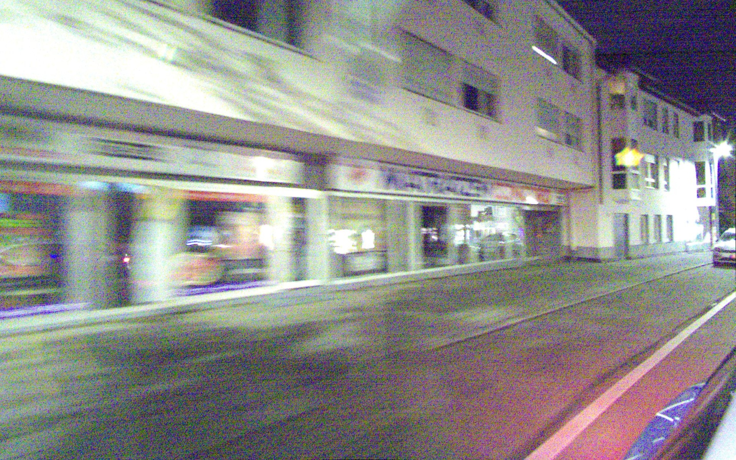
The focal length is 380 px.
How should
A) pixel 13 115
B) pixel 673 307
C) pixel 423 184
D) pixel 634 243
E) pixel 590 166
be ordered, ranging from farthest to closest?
pixel 634 243, pixel 590 166, pixel 423 184, pixel 673 307, pixel 13 115

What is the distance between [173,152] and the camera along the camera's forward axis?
6.57 metres

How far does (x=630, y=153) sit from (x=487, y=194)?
30.5ft

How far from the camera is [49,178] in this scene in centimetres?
555

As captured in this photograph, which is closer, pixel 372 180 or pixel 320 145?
pixel 320 145

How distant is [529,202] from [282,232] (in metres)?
10.7

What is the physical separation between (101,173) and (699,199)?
1268 inches

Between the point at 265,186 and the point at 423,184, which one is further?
the point at 423,184

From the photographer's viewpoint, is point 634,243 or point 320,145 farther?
point 634,243

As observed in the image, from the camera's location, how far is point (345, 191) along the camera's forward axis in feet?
30.3

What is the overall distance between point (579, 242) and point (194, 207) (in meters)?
16.4

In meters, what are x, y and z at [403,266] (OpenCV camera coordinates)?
(1.22, 1.17, 11.38)

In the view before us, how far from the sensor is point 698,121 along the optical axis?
82.2 feet

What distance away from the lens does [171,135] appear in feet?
21.9

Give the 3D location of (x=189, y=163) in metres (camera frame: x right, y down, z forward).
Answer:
(-3.08, -1.06, 6.75)

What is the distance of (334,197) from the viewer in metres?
9.26

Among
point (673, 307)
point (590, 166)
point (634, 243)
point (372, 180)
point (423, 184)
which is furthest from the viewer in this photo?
point (634, 243)

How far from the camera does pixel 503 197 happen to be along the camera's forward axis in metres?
13.9

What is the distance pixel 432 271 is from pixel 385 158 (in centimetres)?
368

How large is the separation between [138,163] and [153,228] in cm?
107

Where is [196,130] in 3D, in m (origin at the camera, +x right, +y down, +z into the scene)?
(-2.93, -1.61, 6.68)

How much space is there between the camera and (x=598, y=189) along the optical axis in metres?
17.0

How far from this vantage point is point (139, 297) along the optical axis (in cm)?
656
